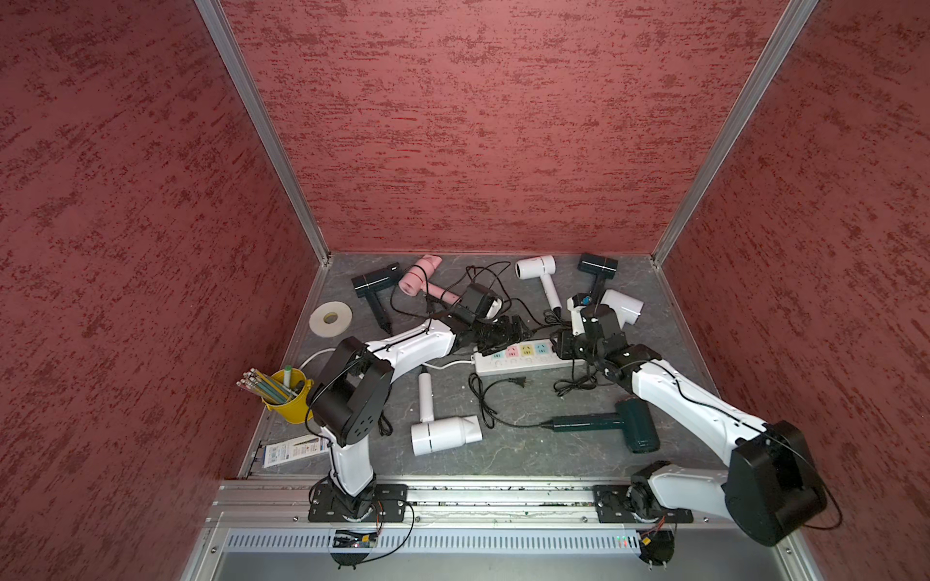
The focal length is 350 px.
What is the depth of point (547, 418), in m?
0.88
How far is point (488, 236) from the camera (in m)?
1.20
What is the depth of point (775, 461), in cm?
46.5
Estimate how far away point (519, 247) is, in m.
1.24
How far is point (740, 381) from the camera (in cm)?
88.6
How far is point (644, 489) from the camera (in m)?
0.66
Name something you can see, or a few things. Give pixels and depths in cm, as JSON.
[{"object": "black hair dryer", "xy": [368, 284], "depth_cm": 107.4}, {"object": "large white hair dryer front", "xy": [432, 434], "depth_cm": 77.8}]
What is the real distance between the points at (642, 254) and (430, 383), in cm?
86.6
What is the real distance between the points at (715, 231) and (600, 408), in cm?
59.6
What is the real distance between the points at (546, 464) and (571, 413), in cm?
13.9
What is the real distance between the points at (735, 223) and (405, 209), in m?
0.93
